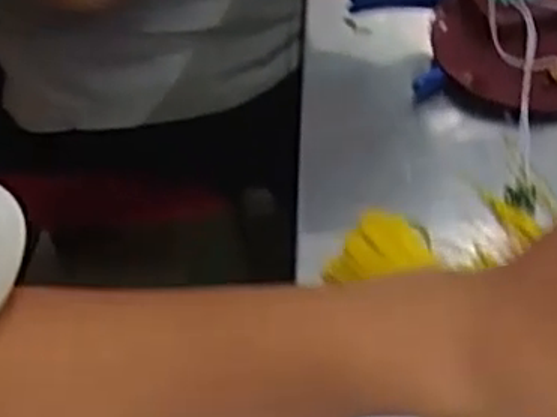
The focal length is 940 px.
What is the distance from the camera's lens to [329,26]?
0.79m

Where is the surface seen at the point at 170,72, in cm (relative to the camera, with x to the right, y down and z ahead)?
(-8.8, -11.3, 78.5)

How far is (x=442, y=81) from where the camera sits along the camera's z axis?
1.764 feet

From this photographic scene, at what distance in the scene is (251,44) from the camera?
78.3 centimetres

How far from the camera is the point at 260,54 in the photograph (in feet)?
2.59

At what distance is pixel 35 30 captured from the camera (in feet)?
2.63

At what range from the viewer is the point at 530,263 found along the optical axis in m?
0.28

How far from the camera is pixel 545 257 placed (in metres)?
0.27

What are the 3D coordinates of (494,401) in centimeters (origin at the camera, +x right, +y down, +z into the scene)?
(6.4, 5.6, 27.8)

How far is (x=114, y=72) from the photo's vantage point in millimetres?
805

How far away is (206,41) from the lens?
0.77 meters

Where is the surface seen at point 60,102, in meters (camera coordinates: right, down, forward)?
(-0.186, -0.094, 0.841)
